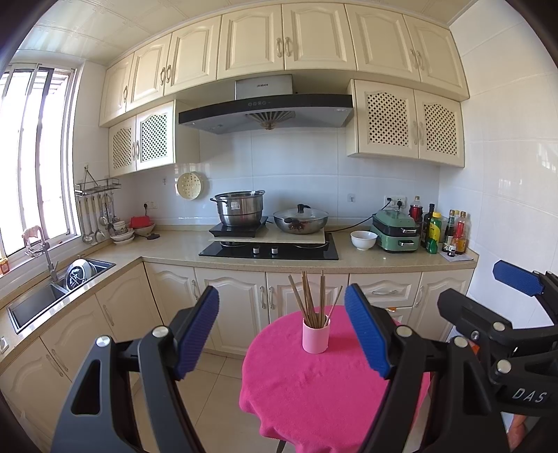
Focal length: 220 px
Input: Locate a white bowl with one point.
Output: <363, 240>
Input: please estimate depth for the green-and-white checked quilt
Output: I don't see a green-and-white checked quilt.
Input: camera to the kitchen counter near <383, 260> distance pls
Output: It's 39.3 inches away.
Input: is there a hob here
Output: yes
